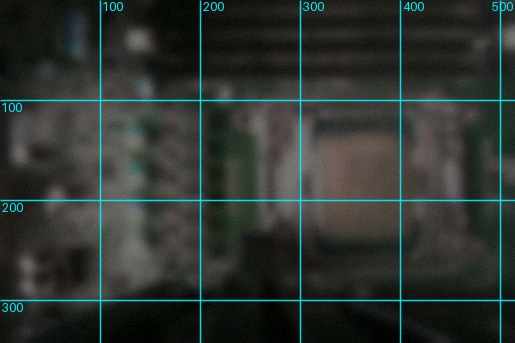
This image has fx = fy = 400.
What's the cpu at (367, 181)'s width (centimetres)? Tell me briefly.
Best guess: 4.1 centimetres.
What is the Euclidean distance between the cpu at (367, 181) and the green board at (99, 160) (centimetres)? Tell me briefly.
I get 11.1 centimetres.
